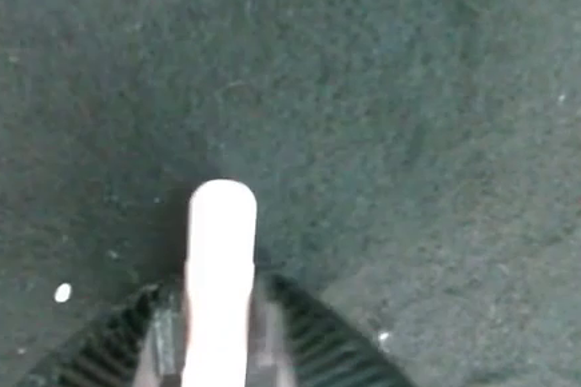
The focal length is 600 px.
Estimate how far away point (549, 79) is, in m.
0.119
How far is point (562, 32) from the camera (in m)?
0.116
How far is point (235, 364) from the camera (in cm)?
12.5
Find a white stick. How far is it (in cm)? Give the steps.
Location: (223, 210)
Opposite edges: (186, 350), (246, 353)
Size in pixels = √((246 − 186)² + (353 − 350)²) = 60 px
True size ≈ 1.2 cm
Distance from the camera = focal length × true size / size in pixels = 600 × 1.2 / 60 = 12.0 cm
